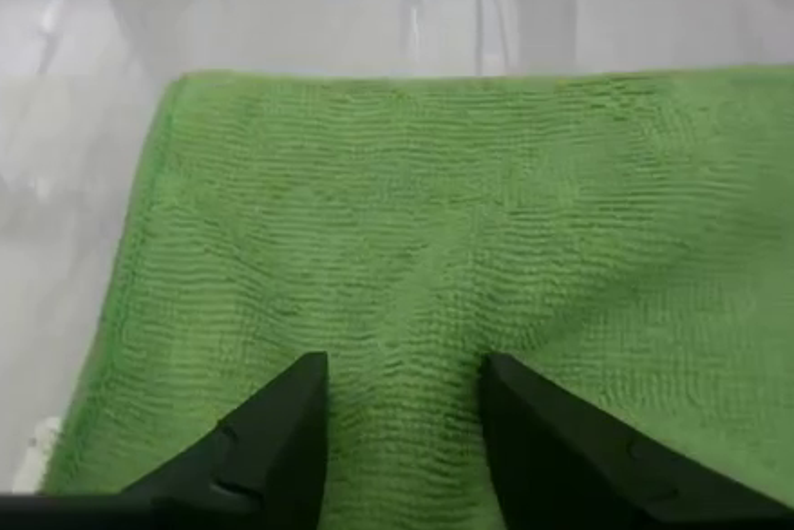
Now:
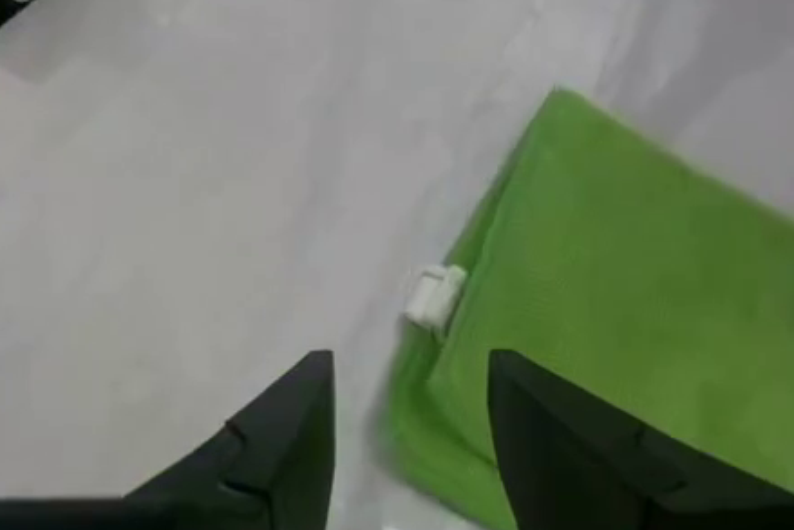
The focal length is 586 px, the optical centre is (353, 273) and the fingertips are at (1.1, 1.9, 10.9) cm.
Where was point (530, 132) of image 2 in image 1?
[145, 158]
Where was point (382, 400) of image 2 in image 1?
out of view
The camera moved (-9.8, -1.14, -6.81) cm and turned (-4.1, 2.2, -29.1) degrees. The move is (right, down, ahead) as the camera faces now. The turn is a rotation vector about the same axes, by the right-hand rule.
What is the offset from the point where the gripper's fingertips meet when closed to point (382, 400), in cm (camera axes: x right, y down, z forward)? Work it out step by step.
Same point in image 1: out of view, so can't triangulate
Depth by eye ≈ 17.0 cm
Right of the camera = (x - centre x) · depth / focal length = (382 - 353) · 17.0 / 586 = 0.8 cm
Down from the camera = (y - centre y) · depth / focal length = (400 - 273) · 17.0 / 586 = 3.7 cm
From the fingertips = (right, down, depth) - fingertips = (0.8, 3.7, 17.0) - (1.1, 1.9, 10.9) = (-0.3, 1.8, 6.1) cm
Would closing now pinch that exact spot? no
